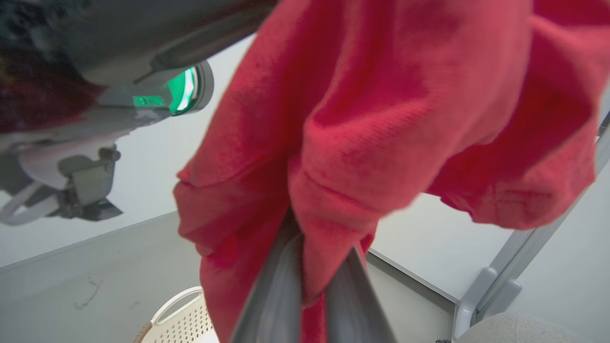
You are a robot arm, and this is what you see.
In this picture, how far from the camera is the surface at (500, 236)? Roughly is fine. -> It's roughly 63 cm from the lens.
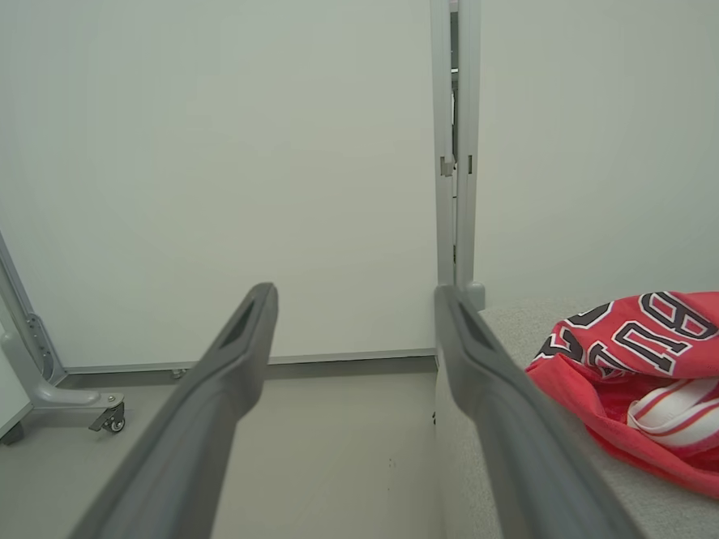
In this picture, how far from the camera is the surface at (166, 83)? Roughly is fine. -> It's roughly 71 cm from the lens.
